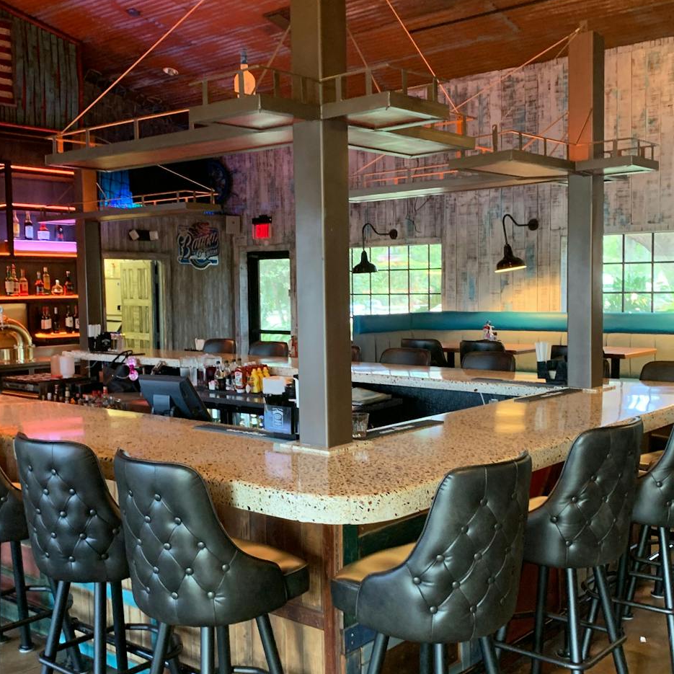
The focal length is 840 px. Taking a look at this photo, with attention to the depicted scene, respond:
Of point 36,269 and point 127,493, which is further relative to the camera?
point 36,269

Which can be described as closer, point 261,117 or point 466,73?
point 261,117

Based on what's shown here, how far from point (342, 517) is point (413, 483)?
27 centimetres

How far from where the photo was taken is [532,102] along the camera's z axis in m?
9.77

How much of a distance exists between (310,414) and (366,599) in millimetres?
923

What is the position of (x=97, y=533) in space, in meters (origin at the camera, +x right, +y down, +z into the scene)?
(-0.78, 0.64, 2.72)

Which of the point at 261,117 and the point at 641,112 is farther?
the point at 641,112

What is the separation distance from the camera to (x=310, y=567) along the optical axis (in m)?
2.79

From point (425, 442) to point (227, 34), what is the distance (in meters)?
7.16

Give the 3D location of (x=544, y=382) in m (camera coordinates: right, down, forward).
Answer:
(1.21, 0.27, 4.92)

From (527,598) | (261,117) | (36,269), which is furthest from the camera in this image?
(36,269)

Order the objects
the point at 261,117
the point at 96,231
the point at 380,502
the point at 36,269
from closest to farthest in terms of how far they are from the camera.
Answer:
1. the point at 380,502
2. the point at 261,117
3. the point at 96,231
4. the point at 36,269

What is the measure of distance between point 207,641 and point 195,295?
403 inches

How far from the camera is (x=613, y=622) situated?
3013 mm

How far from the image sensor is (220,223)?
1231cm

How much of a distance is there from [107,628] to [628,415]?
2.38 m

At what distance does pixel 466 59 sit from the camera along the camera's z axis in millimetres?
9529

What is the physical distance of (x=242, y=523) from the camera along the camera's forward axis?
303 cm

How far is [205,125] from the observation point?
318 cm

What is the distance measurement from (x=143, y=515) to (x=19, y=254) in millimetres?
7917

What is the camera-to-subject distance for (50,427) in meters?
3.67

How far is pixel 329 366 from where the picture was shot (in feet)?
10.1

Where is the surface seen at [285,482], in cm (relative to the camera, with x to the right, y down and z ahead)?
(-16, 45, 258)
